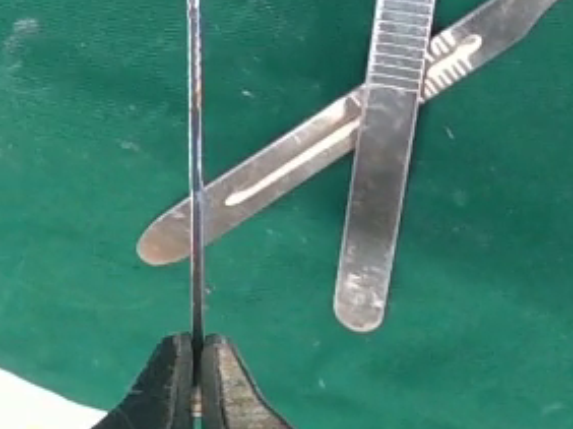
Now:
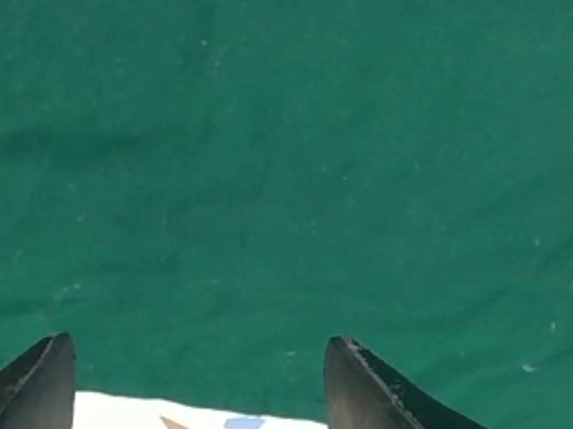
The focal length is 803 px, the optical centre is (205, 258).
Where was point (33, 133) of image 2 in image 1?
out of view
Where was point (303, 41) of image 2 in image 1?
out of view
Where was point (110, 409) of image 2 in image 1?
out of view
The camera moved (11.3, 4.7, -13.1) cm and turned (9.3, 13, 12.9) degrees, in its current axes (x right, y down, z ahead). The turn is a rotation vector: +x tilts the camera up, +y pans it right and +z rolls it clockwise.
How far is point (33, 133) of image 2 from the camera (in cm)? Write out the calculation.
Same point in image 1: out of view, so can't triangulate
Estimated depth ≈ 28.7 cm
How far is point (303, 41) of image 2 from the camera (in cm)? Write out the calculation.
Same point in image 1: out of view, so can't triangulate
Estimated depth ≈ 26.4 cm
